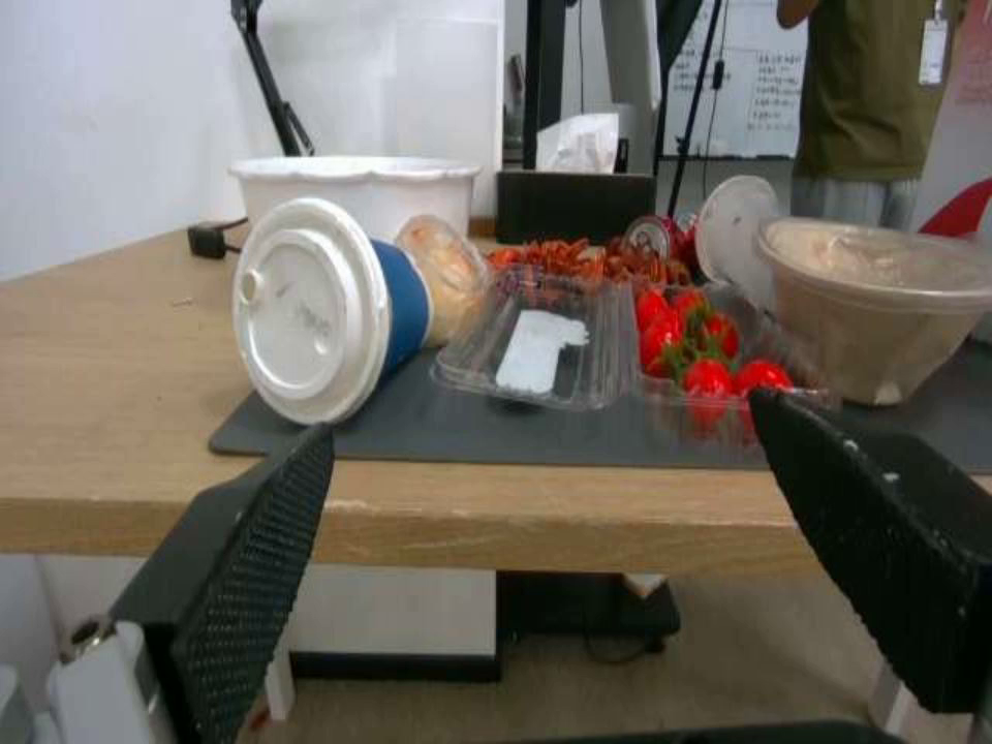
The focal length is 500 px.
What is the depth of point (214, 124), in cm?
77.1
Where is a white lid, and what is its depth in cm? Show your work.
Position in the image: (311, 298)
Edge pixels: (233, 311), (390, 311)
Span in pixels = 390 - 233 = 157 px
Real span: about 8.1 cm
Distance from the camera = focal length * real span / span in pixels = 500 * 8.1 / 157 = 25.8 cm
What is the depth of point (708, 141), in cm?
243.7
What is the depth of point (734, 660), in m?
1.129
